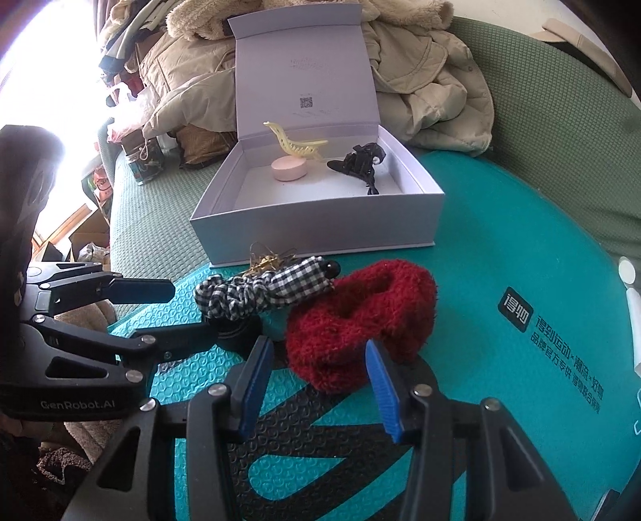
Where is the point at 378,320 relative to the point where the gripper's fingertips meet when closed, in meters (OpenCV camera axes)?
(0.036, -0.010, 0.016)

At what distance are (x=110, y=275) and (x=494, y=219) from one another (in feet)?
1.33

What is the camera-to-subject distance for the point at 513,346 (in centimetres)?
15.7

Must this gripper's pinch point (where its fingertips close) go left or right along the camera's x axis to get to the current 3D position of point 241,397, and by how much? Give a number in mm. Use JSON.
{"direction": "left", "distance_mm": 27}

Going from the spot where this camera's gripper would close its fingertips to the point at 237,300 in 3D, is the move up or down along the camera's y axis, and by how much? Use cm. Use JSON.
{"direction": "up", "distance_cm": 2.2}

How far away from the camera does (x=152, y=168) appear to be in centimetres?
40.9

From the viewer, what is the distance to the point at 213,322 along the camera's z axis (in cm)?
15.8

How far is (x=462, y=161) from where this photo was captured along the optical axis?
0.35m

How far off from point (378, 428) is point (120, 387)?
0.15 meters

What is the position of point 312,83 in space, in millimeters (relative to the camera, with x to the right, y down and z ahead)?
(-9, -309, 303)

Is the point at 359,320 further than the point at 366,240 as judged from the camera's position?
No

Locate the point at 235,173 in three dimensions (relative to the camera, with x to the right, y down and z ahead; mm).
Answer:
(-115, -143, 306)

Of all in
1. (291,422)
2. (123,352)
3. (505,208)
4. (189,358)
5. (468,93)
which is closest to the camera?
(123,352)

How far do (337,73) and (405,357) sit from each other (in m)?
0.41

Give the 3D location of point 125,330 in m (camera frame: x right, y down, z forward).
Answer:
(-0.197, 0.054, 0.190)

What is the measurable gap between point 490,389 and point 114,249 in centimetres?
50.6

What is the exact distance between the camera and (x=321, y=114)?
0.32 m

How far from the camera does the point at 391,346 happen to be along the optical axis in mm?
143

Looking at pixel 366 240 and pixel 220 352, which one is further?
pixel 366 240

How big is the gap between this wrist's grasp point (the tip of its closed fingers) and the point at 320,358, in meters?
0.009

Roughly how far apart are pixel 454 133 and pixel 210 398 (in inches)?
19.79

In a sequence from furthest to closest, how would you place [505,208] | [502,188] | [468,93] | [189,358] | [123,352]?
[468,93], [502,188], [505,208], [189,358], [123,352]

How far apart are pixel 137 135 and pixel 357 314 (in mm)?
582

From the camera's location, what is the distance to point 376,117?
32.2cm

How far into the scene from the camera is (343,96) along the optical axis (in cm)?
31.1

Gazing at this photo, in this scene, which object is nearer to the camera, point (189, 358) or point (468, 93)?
point (189, 358)

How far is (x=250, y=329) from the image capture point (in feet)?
0.55
